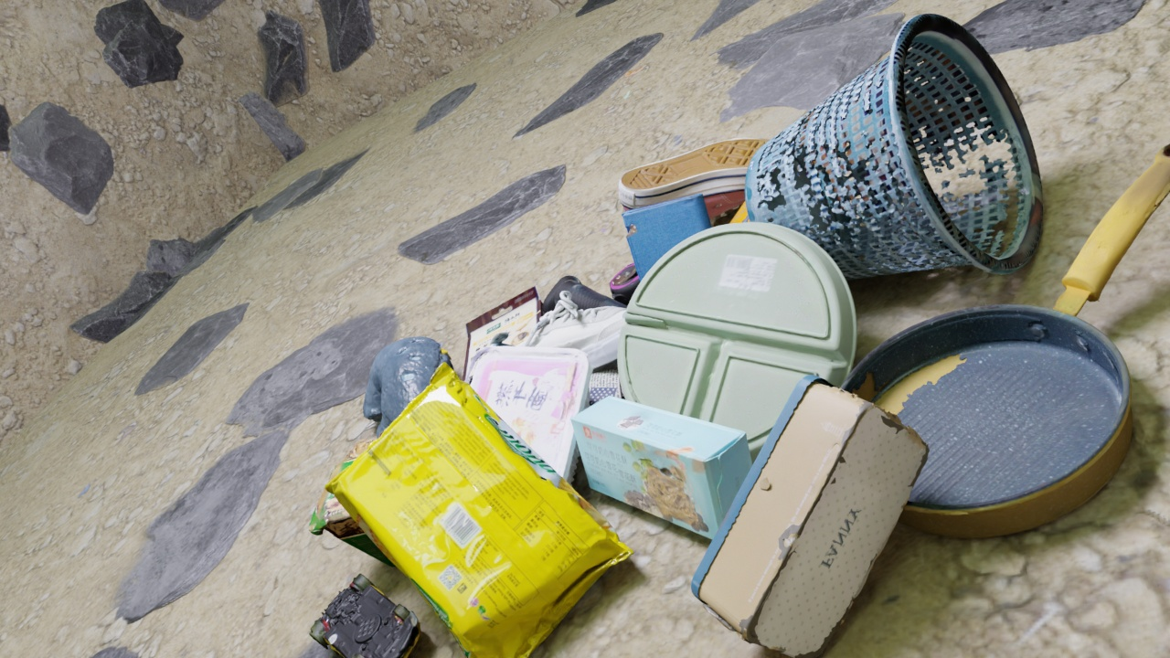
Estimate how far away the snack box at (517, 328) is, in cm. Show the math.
Edges: (535, 288), (463, 379)
Physical span: about 14.5 cm
Apparent span = sqrt((535 - 463)^2 + (379 - 288)^2) = 116 px
Focal length: about 840 px
Depth = focal length * physical span / apparent span = 840 * 14.5 / 116 = 105.0 cm
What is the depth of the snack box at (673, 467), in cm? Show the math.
Edges: (572, 419), (739, 489)
Physical span: about 15.1 cm
Apparent span = sqrt((739 - 572)^2 + (489 - 419)^2) = 181 px
Depth = focal length * physical span / apparent span = 840 * 15.1 / 181 = 70.1 cm
